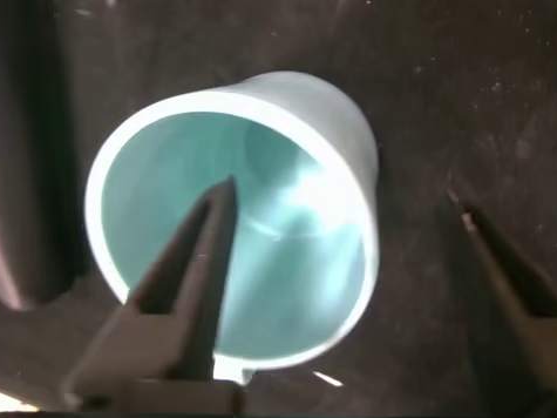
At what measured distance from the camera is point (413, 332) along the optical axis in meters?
0.206

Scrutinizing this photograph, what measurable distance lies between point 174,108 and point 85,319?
241 mm

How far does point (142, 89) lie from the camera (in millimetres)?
185

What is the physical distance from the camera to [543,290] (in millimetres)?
85

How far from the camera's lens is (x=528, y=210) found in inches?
6.39

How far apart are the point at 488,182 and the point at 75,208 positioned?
220 millimetres

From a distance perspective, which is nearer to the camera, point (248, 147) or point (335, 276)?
point (335, 276)

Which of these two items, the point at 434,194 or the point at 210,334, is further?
the point at 434,194

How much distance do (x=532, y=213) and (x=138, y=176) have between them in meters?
0.162

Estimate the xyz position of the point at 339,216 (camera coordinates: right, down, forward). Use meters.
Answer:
(0.029, 0.004, 0.176)

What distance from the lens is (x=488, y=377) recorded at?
89 mm

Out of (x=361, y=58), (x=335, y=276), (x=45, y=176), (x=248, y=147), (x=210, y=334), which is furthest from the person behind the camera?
(x=45, y=176)

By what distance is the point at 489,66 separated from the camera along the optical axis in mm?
143

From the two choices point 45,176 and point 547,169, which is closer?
point 547,169

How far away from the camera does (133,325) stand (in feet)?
0.272

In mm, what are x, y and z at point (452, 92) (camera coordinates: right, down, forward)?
(71, -47, 150)

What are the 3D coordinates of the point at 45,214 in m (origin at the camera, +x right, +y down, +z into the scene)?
(-0.126, 0.003, 0.214)

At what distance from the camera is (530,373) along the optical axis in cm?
7.1

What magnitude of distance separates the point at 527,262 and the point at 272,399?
0.708 feet

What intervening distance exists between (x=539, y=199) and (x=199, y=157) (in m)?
0.145

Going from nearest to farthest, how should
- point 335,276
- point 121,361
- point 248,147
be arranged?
1. point 121,361
2. point 335,276
3. point 248,147

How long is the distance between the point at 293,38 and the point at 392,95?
47 mm

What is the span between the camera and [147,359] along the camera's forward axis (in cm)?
7.6
